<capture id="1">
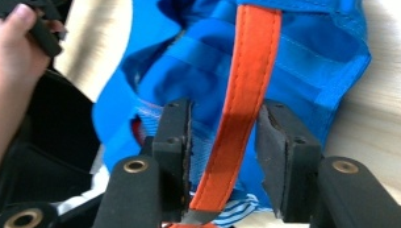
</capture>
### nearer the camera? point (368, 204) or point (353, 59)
point (368, 204)

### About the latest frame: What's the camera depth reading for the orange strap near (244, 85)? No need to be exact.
88 mm

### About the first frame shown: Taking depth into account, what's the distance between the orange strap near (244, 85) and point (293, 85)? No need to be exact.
47 mm

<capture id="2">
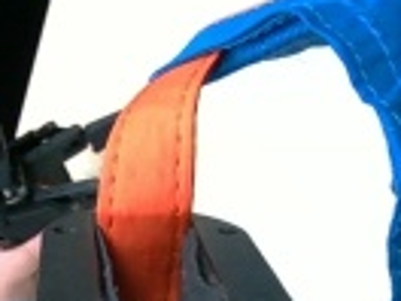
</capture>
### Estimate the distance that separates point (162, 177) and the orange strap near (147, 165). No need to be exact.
4 mm

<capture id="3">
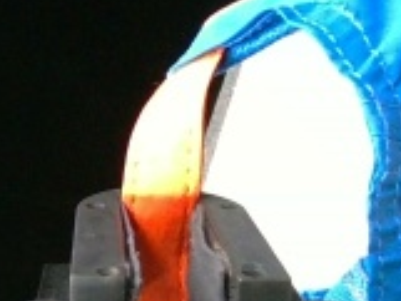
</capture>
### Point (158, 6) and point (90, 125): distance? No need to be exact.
314 mm

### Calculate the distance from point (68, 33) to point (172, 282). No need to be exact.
1131 mm

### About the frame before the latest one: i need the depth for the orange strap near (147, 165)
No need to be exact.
114 mm

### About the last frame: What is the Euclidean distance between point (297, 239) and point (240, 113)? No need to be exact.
179 mm

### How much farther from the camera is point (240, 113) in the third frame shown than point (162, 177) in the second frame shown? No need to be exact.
525 mm

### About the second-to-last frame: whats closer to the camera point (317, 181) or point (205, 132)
point (317, 181)

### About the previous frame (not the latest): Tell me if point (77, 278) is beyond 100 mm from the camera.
no

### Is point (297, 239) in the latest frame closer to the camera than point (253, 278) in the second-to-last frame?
no

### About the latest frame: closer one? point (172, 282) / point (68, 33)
point (172, 282)

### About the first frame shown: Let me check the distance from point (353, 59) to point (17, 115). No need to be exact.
428 mm

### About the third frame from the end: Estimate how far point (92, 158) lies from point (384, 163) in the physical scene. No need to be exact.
1540 mm

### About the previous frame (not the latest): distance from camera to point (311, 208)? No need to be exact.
423 mm

